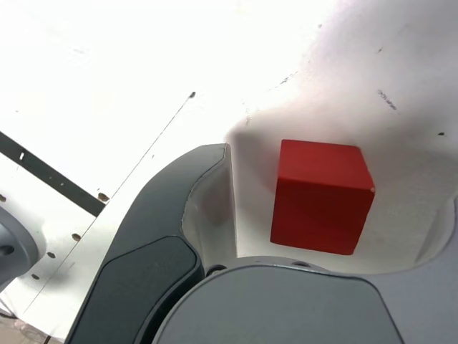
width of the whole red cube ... 0.04m.
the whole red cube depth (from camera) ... 0.12m.
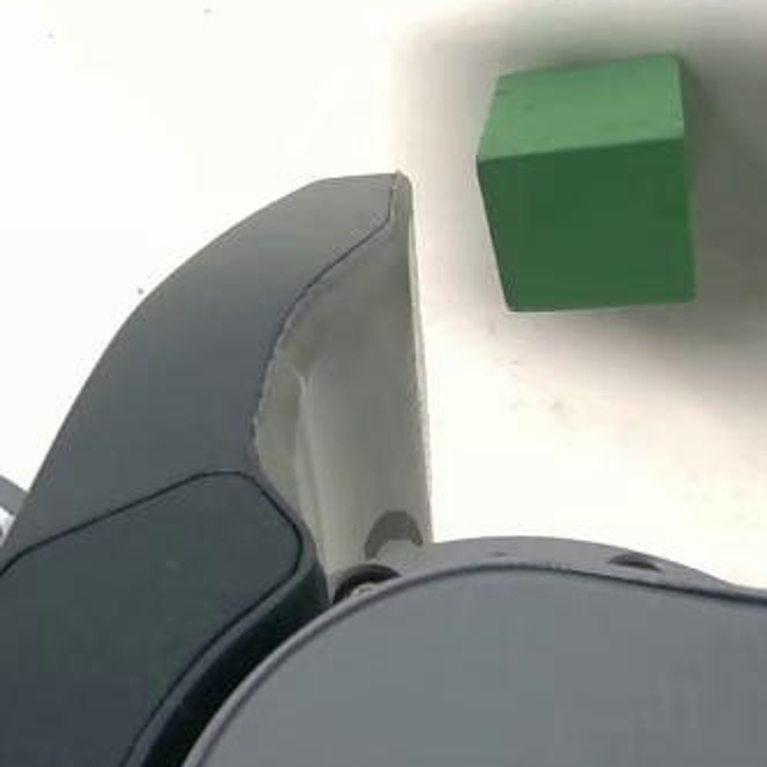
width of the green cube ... 0.04m.
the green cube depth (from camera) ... 0.17m.
